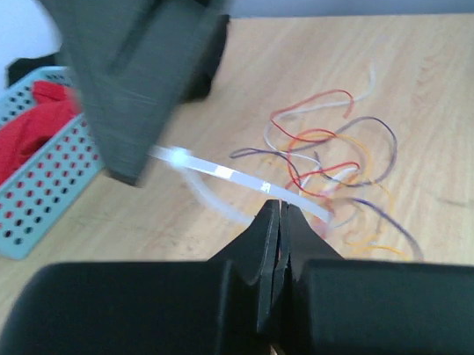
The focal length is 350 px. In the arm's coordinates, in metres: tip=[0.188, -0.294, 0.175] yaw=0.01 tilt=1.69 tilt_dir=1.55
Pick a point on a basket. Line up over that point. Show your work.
Basket: at (46, 184)
Going straight down, the gripper lands at: (320, 349)
Gap right in the image ≈ -0.302 m
Gap up in the image ≈ 0.186 m
Image right, in the arm's axes = (cos(yaw), sin(yaw)) = (cos(0.01), sin(0.01)) = (1.000, 0.010)
Image up, in the arm's axes = (-sin(yaw), cos(yaw)) = (-0.010, 1.000)
Move = gap right * image right + gap up * image up = -0.302 * (1.000, 0.010) + 0.186 * (-0.010, 1.000) = (-0.304, 0.183) m
Target = tip + move = (0.188, -0.294) + (-0.304, 0.183) = (-0.116, -0.111) m
Distance to move = sqrt((-0.304)^2 + 0.183^2) = 0.355 m
Lined up before moving (within 0.02 m)? 0.355 >= 0.02, so no
